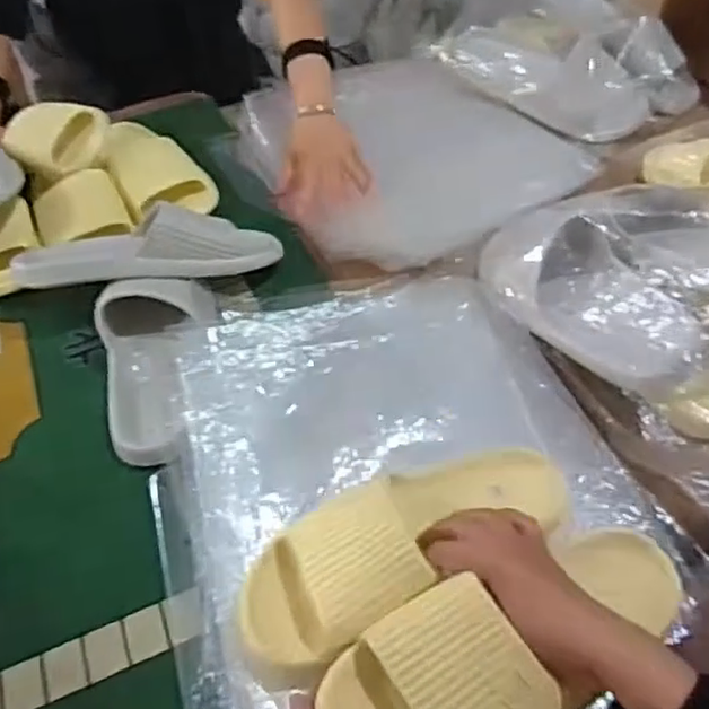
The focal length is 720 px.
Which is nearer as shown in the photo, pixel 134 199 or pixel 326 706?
pixel 326 706

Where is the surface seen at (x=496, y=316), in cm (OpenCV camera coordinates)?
(13.8, -3.7, 70.4)

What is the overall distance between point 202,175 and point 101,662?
1.838 ft

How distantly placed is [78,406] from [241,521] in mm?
238

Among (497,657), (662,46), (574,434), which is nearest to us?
(497,657)

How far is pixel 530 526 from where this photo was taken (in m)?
0.50

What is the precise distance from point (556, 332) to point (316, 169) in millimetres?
370

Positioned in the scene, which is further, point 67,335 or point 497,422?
point 67,335

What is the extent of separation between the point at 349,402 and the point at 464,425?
0.10m

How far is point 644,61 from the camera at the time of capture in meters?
0.89

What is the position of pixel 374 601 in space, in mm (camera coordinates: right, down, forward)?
(13, 161, 470)

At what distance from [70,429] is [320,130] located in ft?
1.49

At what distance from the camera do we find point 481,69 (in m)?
0.92

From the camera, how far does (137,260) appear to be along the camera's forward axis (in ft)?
2.32

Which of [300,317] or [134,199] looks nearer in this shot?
[300,317]

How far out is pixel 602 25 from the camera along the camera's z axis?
3.268 feet

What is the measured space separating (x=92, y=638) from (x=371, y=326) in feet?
1.18

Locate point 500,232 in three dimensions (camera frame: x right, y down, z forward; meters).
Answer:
(0.159, -0.133, 0.781)

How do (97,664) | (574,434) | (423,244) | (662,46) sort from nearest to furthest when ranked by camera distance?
1. (97,664)
2. (574,434)
3. (423,244)
4. (662,46)

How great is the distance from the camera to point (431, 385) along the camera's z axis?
64.8cm

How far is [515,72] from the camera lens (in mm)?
905

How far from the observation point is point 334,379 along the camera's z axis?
2.142ft

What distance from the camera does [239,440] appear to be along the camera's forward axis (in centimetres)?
59.7
